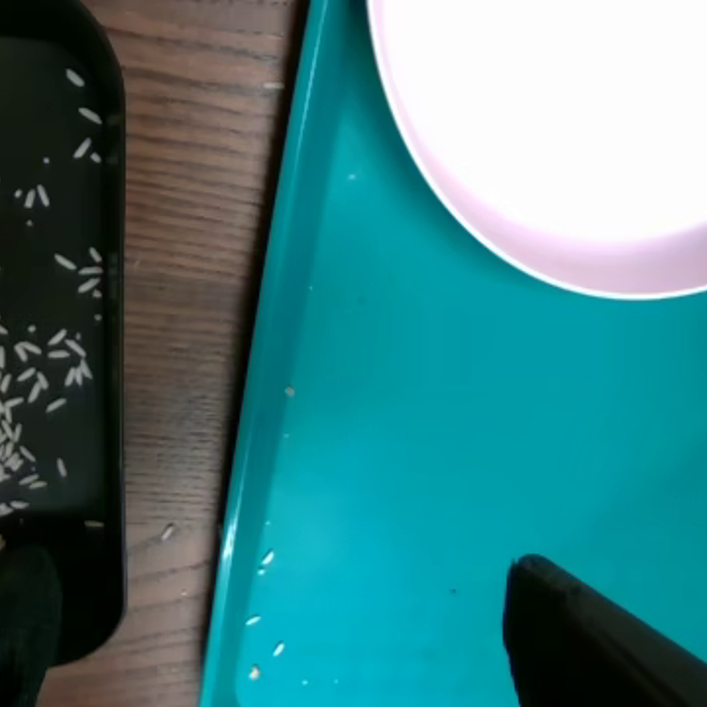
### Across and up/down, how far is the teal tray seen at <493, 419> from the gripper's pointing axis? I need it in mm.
76 mm right / 49 mm down

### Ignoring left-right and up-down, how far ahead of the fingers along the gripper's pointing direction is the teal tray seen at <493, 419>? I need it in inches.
about 4.9 in

